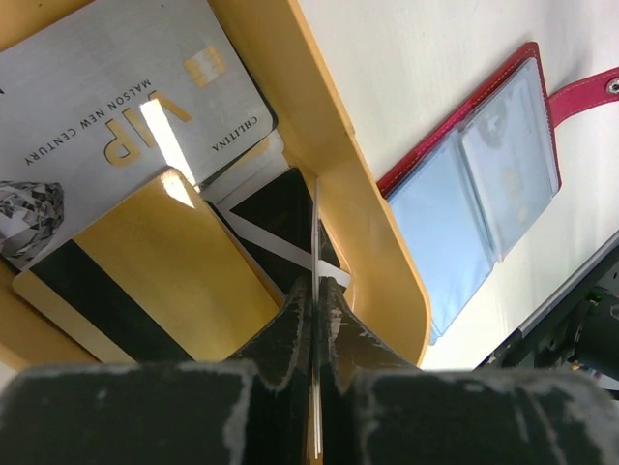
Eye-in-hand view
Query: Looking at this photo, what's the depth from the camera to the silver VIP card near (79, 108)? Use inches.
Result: The depth is 4.4 inches.
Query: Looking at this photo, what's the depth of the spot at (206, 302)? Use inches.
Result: The depth is 5.7 inches.
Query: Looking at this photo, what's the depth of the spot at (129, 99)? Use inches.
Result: The depth is 4.6 inches.
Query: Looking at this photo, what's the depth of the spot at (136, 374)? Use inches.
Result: The depth is 1.3 inches.
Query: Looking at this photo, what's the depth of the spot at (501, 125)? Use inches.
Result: The depth is 8.4 inches.
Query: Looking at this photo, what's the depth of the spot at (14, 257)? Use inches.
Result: The depth is 4.4 inches.
